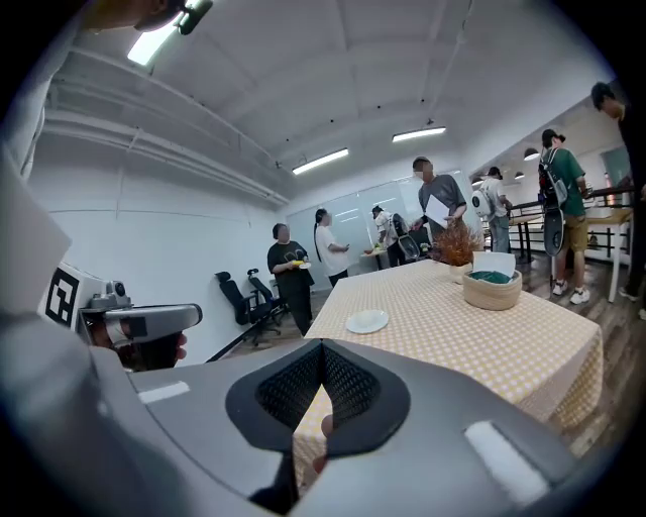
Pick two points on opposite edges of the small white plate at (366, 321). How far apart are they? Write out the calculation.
Actual size ~ 15.2 cm
Edge pixels: (346, 321), (388, 321)
Apparent size = 388 - 346 = 42 px
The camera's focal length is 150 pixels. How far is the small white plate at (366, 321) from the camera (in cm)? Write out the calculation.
Distance = focal length * actual size / apparent size = 150 * 15.2 / 42 = 54.3 cm
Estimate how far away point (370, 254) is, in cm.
300.7
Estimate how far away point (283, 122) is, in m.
2.31
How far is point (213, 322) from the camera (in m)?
1.83
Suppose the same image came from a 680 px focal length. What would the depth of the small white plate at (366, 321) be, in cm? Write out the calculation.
Distance = focal length * actual size / apparent size = 680 * 15.2 / 42 = 246.1 cm
